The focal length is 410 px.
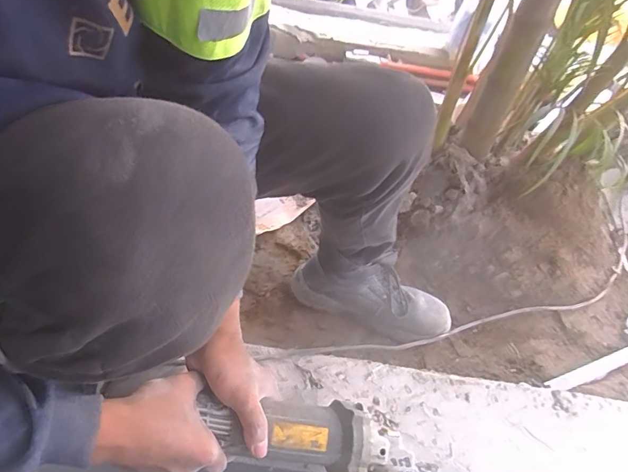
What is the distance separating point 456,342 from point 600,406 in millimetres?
242

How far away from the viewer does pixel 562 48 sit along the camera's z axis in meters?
0.926

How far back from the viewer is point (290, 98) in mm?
391

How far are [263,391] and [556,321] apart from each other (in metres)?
0.760

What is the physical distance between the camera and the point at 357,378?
1.977ft

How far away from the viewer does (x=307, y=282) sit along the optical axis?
0.781m

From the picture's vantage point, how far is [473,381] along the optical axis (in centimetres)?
65.2

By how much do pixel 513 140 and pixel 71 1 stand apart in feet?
3.659

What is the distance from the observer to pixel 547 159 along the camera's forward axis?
1000 millimetres

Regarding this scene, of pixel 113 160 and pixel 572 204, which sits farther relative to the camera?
pixel 572 204

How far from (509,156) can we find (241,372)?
0.989 m

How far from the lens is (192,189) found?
169 millimetres

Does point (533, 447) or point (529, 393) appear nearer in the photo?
point (533, 447)

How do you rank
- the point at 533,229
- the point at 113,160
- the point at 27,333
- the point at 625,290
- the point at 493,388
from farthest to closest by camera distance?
the point at 625,290 > the point at 533,229 > the point at 493,388 > the point at 27,333 > the point at 113,160

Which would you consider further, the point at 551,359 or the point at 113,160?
the point at 551,359

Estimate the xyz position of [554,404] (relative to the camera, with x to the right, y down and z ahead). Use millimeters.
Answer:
(353, 254, 653)

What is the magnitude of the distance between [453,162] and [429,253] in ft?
0.689

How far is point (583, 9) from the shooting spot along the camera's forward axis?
87.0cm

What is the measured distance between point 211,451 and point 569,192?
0.924 meters

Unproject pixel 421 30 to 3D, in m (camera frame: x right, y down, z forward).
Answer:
(0.382, -0.757, 1.674)

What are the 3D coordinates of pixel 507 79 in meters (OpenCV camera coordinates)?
(0.365, -0.297, 0.883)

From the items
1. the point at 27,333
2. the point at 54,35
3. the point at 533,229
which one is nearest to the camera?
the point at 27,333

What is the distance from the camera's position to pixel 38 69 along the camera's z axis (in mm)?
211
